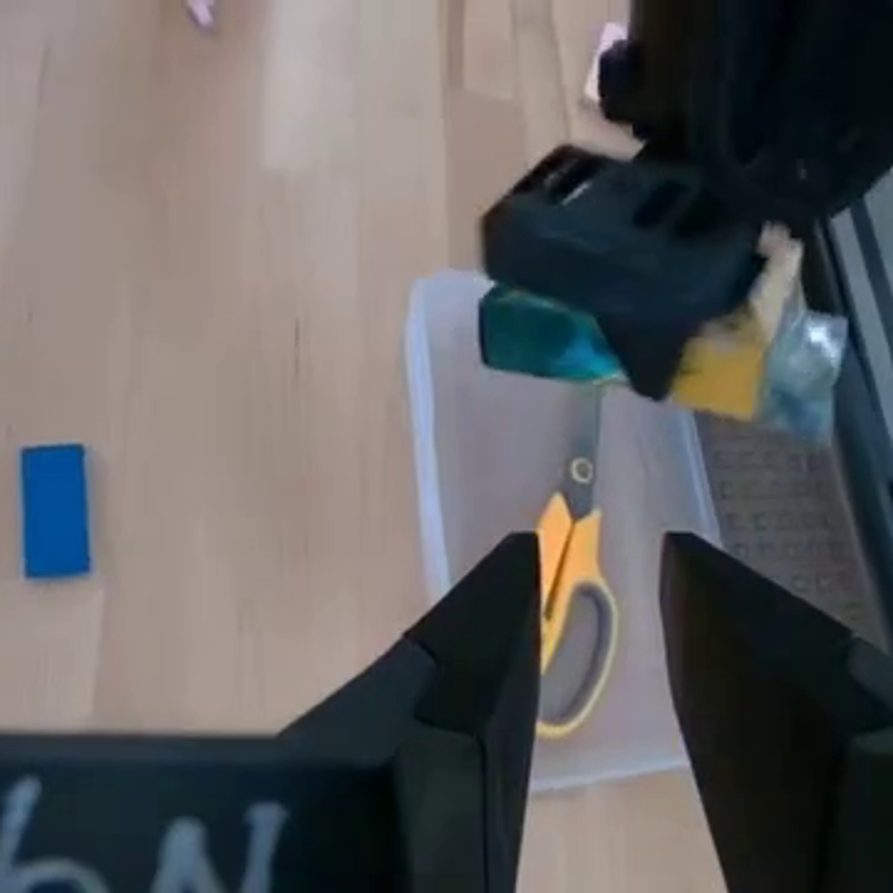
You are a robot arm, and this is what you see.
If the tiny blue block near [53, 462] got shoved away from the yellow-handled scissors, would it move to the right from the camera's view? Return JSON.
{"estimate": "no"}
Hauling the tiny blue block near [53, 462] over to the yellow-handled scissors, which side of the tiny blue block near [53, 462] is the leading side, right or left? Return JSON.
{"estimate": "right"}
